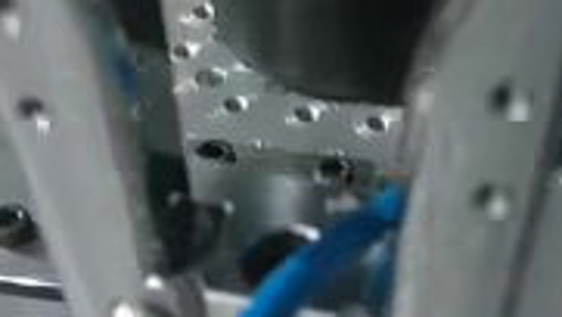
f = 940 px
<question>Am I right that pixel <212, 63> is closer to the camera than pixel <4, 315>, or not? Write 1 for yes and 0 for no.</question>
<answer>0</answer>
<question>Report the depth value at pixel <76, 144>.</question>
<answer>In this image, the depth of pixel <76, 144> is roughly 5.6cm.</answer>
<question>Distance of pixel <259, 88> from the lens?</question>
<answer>The estimated depth of pixel <259, 88> from the camera is 26.9cm.</answer>
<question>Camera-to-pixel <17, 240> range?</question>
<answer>The distance between the camera and pixel <17, 240> comes out to 23.1cm.</answer>
